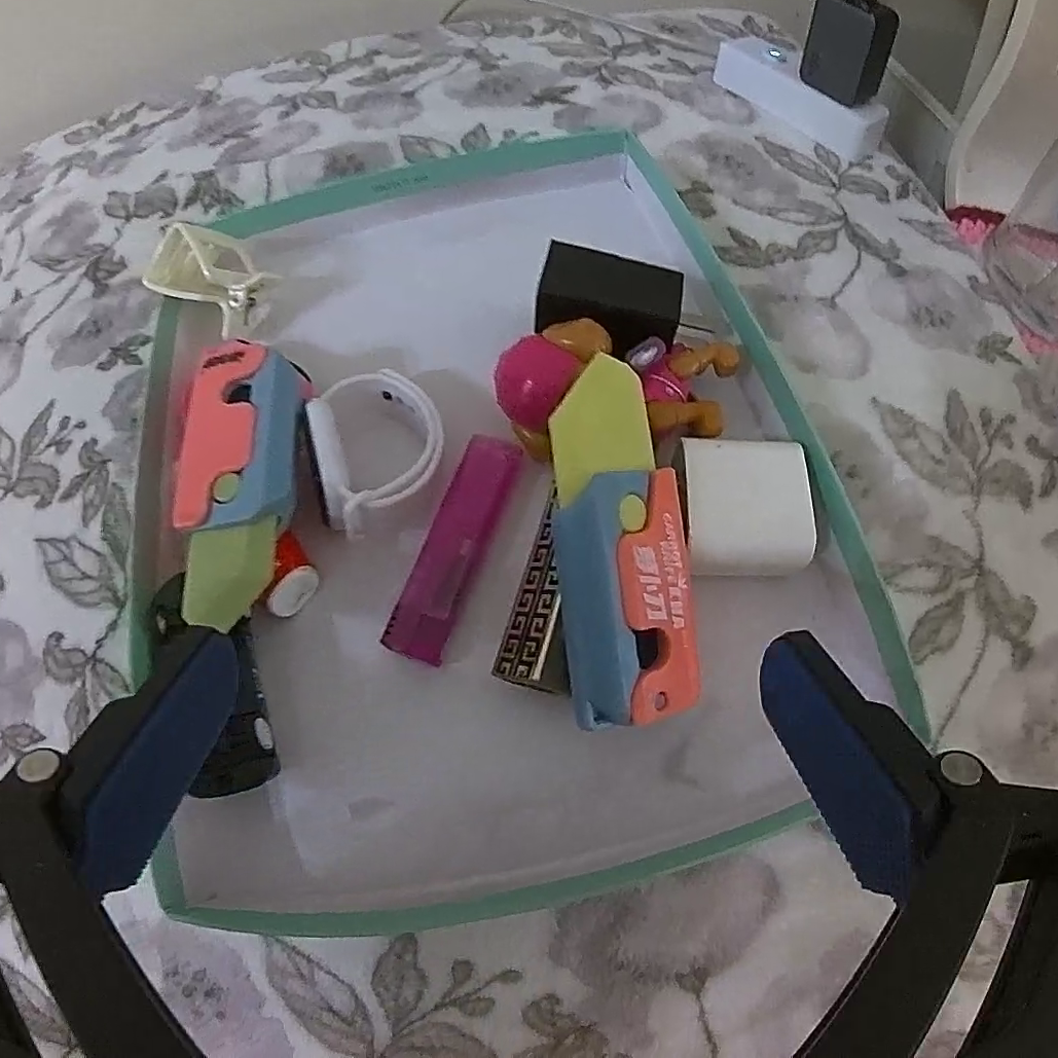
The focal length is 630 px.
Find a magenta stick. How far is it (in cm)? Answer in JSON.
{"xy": [449, 544], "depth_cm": 20.4}
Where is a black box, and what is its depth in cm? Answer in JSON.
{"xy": [610, 293], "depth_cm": 21.3}
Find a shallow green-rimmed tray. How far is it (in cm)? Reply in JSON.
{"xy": [821, 483], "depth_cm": 18.7}
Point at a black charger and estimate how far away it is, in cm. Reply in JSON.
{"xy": [840, 51], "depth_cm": 27.4}
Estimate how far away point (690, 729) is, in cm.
17.5
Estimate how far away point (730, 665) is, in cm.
18.4
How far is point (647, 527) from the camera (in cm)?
16.9
